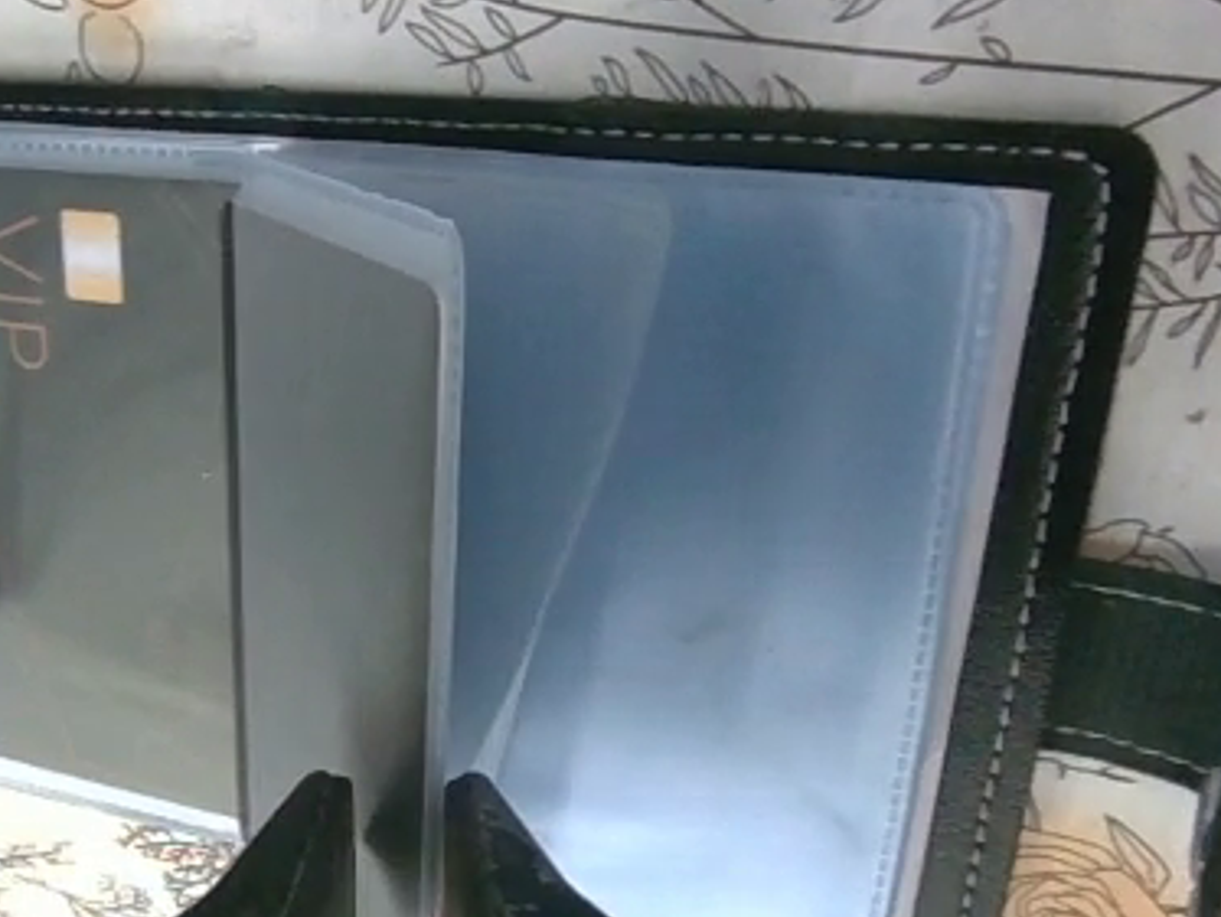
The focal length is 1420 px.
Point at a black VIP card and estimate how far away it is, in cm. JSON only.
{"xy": [76, 262], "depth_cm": 17.4}
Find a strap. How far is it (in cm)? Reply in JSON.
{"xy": [1180, 647], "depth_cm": 13.9}
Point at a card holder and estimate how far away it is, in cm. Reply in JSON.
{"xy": [759, 465], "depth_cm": 14.5}
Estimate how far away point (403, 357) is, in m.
0.128
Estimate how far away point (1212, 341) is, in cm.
13.1
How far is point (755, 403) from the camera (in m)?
0.143
